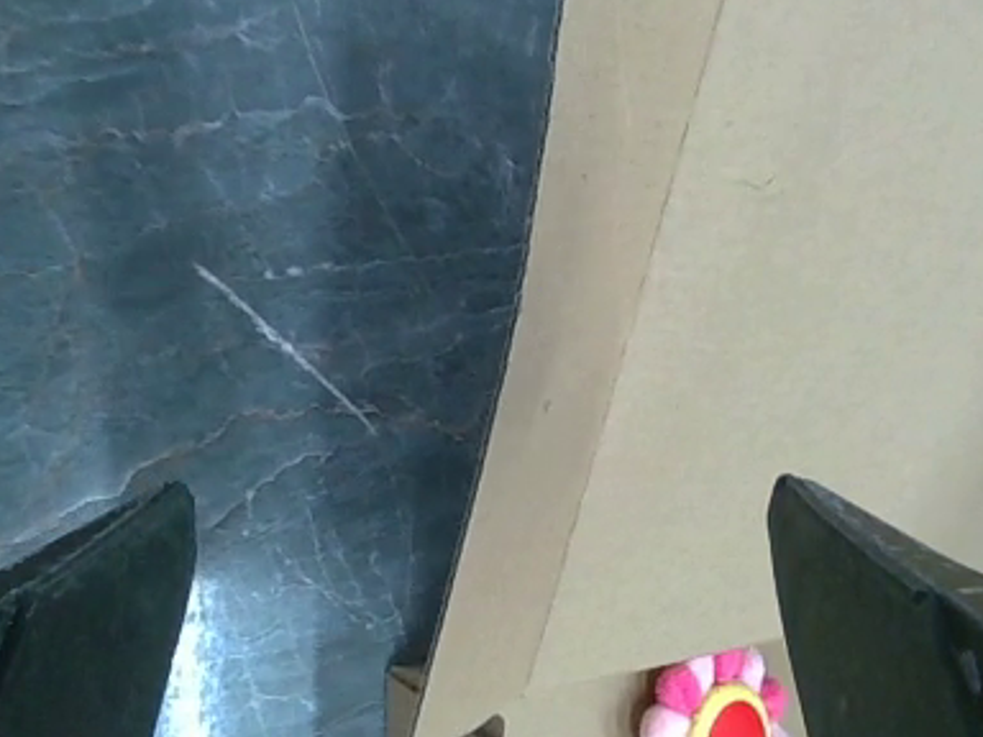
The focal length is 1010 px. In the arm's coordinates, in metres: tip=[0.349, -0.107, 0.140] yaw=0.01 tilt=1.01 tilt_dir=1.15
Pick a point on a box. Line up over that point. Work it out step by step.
Box: pixel (917, 213)
Spot straight below the gripper: (205, 446)
Error right in the picture ≈ 0.148 m
Error up in the picture ≈ 0.059 m
Picture right, in the arm's axes = (cos(yaw), sin(yaw)) = (cos(0.01), sin(0.01)) = (1.000, 0.010)
Picture up, in the arm's axes = (-sin(yaw), cos(yaw)) = (-0.010, 1.000)
Move = error right × picture right + error up × picture up = 0.148 × (1.000, 0.010) + 0.059 × (-0.010, 1.000) = (0.147, 0.060) m
Goal = tip + move = (0.349, -0.107) + (0.147, 0.060) = (0.496, -0.047) m
Distance to move = √(0.147² + 0.060²) = 0.159 m
Lined up before the move (within 0.02 m)? 0.159 ≥ 0.02, so no
